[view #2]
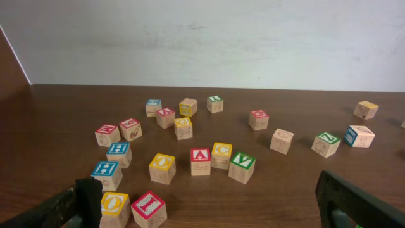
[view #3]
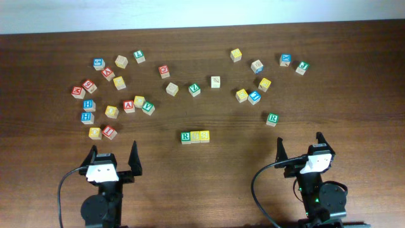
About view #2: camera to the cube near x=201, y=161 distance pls ~31.0 cm
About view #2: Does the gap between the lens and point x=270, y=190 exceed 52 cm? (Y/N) N
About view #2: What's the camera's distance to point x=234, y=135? ~41.9 cm
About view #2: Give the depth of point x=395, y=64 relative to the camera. ~57.3 cm
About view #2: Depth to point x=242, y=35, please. ~54.7 cm
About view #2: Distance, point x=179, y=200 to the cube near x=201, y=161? ~6.3 cm
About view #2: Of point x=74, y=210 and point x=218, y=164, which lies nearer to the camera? Point x=74, y=210
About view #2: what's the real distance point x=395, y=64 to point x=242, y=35 ~44.1 cm
